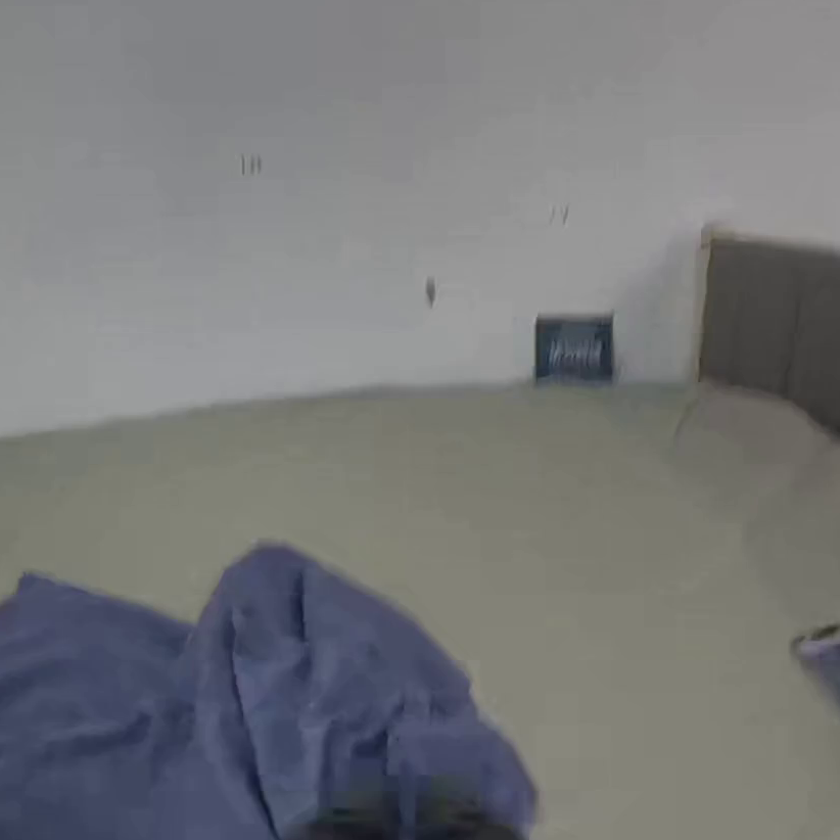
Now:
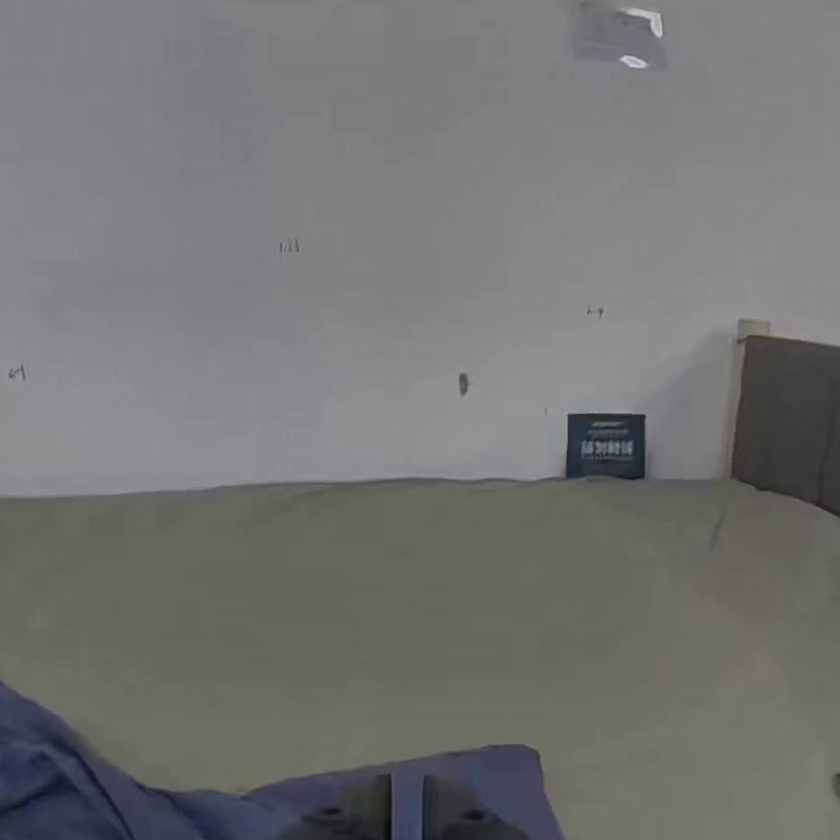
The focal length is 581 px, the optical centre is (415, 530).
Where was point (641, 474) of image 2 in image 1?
[609, 375]
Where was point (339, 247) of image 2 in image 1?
[300, 165]
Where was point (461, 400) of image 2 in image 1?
[428, 309]
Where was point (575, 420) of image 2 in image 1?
[543, 324]
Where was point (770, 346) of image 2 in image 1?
[735, 250]
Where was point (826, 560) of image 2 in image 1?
[789, 449]
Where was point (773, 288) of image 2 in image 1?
[738, 193]
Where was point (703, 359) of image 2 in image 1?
[669, 260]
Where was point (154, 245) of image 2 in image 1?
[116, 177]
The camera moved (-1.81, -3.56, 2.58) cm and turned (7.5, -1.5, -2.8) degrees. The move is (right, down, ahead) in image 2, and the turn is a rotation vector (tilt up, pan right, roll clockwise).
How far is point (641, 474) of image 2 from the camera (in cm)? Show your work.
Match in image 1: (609, 375)
Lens distortion: too large to triangulate
Depth ≈ 121.8 cm
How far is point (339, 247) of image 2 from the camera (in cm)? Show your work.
Match in image 1: (300, 165)
Lens distortion: too large to triangulate
Depth ≈ 102.7 cm
